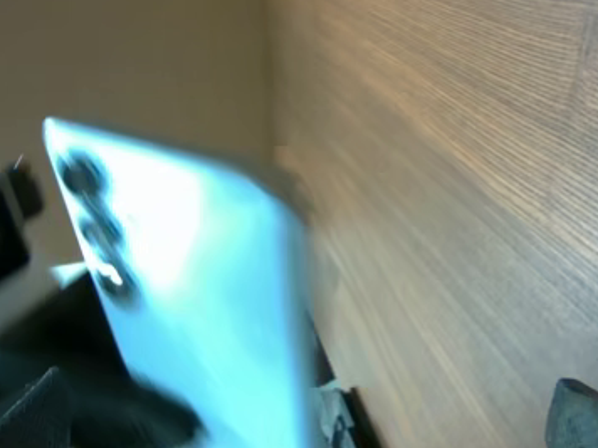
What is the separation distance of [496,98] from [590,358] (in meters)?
0.123

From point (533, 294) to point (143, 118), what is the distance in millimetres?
618

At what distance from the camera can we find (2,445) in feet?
0.250

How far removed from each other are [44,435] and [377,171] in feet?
1.164

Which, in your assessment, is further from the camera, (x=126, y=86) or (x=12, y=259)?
(x=126, y=86)

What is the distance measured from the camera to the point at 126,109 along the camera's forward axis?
73.8 cm

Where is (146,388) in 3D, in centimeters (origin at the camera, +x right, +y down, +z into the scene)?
(-4.6, 5.0, 16.8)

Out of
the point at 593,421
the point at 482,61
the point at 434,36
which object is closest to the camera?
the point at 593,421

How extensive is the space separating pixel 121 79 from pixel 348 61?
39.6 centimetres

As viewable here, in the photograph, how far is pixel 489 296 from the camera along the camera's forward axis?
0.293m

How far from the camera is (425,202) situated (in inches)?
13.67

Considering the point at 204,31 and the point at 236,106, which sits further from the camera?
the point at 236,106

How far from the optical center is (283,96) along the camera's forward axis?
2.232 ft

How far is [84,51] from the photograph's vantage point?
0.685m

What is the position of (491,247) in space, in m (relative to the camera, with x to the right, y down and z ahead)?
(0.100, 0.012, 0.283)

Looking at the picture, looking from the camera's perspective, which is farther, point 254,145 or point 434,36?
point 254,145

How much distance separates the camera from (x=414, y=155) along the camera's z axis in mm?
352

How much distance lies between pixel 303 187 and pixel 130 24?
0.997 feet

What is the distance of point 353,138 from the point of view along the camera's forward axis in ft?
1.504

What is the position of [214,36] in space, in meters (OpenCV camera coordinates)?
(-0.112, -0.250, 0.717)

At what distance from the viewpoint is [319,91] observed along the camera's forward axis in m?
0.526

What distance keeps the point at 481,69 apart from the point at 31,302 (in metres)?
0.224

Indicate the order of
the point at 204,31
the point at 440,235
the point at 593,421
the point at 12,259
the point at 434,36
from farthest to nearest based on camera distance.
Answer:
the point at 204,31, the point at 440,235, the point at 434,36, the point at 12,259, the point at 593,421
